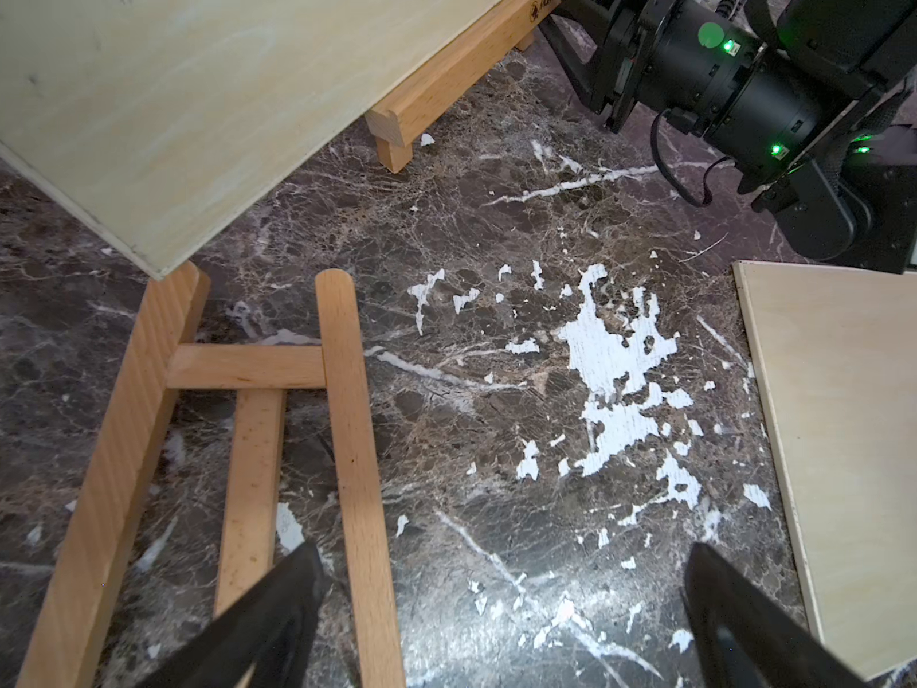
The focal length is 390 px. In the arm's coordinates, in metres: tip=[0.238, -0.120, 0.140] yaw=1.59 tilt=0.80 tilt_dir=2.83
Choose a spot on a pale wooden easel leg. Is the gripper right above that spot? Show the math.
Pale wooden easel leg: pixel (73, 622)
Spot straight below the gripper: (427, 503)
Offset right in the image ≈ -0.135 m
Offset up in the image ≈ -0.033 m
Image right, in the arm's axes = (cos(yaw), sin(yaw)) = (cos(1.59), sin(1.59)) = (-0.019, 1.000)
Image up, in the arm's axes = (-sin(yaw), cos(yaw)) = (-1.000, -0.019)
Move = offset right × image right + offset up × image up = -0.135 × (-0.019, 1.000) + (-0.033) × (-1.000, -0.019) = (0.036, -0.134) m
Goal = tip + move = (0.238, -0.120) + (0.036, -0.134) = (0.274, -0.254) m
Distance to move = √(0.036² + (-0.134)²) = 0.139 m
Lined up (within 0.02 m)? 0.139 ≥ 0.02, so no
